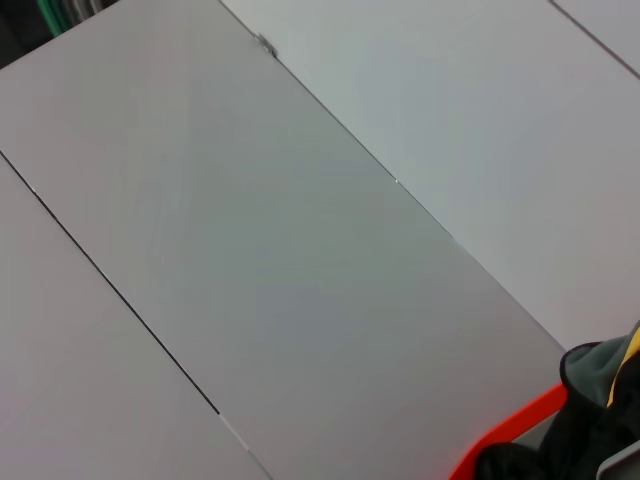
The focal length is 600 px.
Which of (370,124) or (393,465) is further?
(370,124)

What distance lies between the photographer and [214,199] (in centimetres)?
85.7

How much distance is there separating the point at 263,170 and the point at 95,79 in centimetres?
29.9

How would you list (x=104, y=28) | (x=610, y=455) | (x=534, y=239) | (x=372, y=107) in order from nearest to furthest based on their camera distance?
(x=610, y=455) < (x=534, y=239) < (x=372, y=107) < (x=104, y=28)

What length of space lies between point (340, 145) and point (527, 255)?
1.048ft

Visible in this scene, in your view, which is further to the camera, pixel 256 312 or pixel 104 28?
pixel 104 28

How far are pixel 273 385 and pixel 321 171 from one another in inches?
12.35

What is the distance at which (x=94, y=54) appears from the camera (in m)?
0.945

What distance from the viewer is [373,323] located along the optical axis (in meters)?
0.797

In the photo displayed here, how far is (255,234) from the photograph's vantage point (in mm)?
838

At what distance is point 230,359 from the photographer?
77.1 centimetres

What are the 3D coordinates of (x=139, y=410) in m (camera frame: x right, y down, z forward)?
(-0.228, 0.205, 0.742)

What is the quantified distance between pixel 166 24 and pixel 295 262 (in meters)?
0.457

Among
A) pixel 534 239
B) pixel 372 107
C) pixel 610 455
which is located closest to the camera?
pixel 610 455

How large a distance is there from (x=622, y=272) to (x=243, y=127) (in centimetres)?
55.0

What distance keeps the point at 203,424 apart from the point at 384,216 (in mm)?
366

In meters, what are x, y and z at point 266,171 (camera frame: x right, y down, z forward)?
(-0.088, -0.103, 0.879)

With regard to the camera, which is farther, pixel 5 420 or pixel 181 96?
pixel 181 96

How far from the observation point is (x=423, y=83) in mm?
709

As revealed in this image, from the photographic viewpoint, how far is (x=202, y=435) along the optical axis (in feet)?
2.412

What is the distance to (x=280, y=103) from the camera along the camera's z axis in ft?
3.042

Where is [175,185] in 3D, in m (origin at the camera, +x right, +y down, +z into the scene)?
(-0.215, -0.081, 0.863)

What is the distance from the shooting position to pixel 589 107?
545 mm
